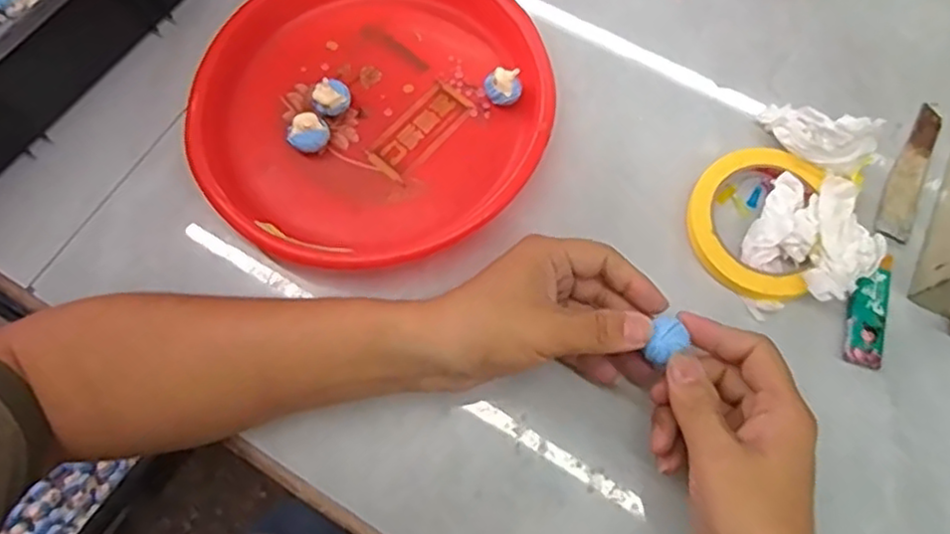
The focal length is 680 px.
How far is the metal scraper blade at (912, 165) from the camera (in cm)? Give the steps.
Edge pixels: (928, 103), (889, 238)
Actual span: about 10.3 cm
Span in the image = sqrt((928 - 889)^2 + (238 - 103)^2) = 141 px
Distance = focal length * actual span / span in the image = 680 * 10.3 / 141 = 49.7 cm
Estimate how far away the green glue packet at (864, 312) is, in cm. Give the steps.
Edge pixels: (885, 256), (871, 370)
Actual span: about 7.6 cm
Span in the image = sqrt((885 - 871)^2 + (370 - 256)^2) = 115 px
Distance = focal length * actual span / span in the image = 680 * 7.6 / 115 = 44.9 cm
